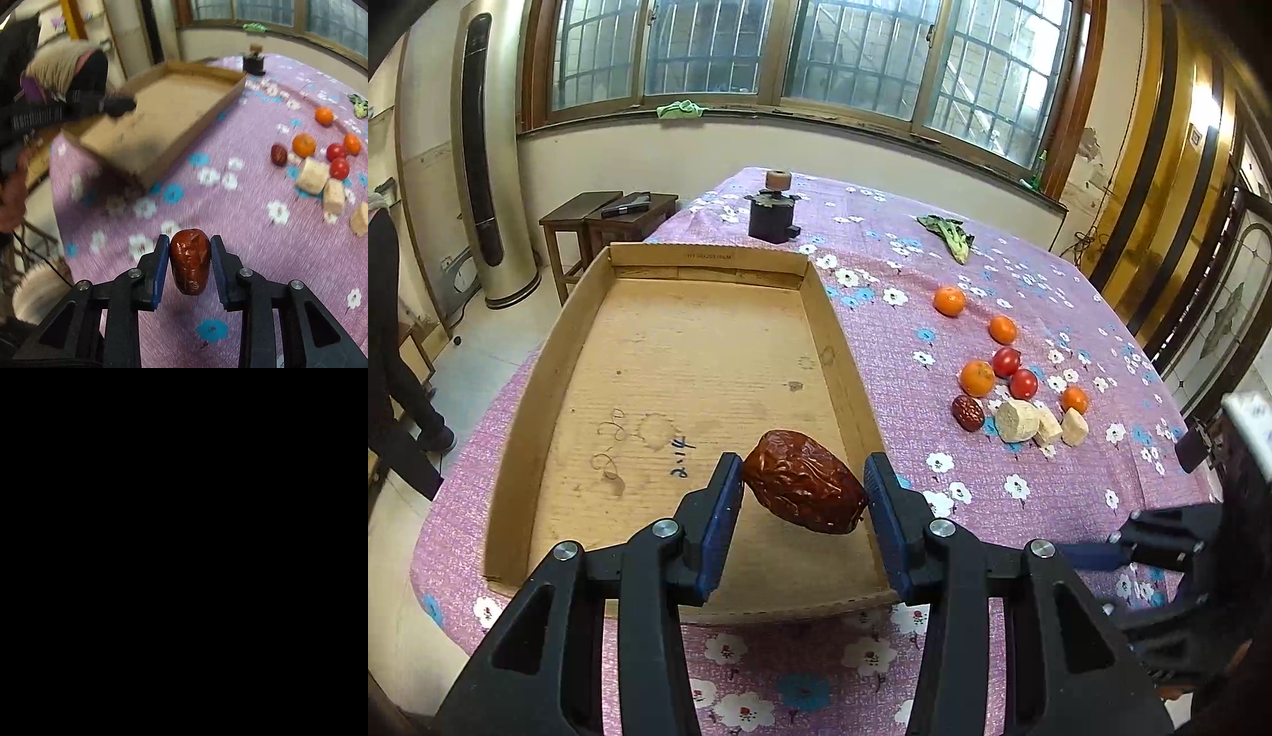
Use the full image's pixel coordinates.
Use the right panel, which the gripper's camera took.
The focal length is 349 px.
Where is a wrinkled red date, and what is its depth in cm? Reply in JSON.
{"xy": [803, 494], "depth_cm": 10.4}
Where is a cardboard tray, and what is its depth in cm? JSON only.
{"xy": [555, 363], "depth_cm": 19.3}
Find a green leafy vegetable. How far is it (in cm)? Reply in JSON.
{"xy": [949, 238], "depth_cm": 53.0}
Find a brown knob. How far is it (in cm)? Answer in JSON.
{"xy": [777, 181], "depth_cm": 39.3}
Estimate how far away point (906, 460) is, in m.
0.228
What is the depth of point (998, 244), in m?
0.649
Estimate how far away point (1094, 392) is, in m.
0.294
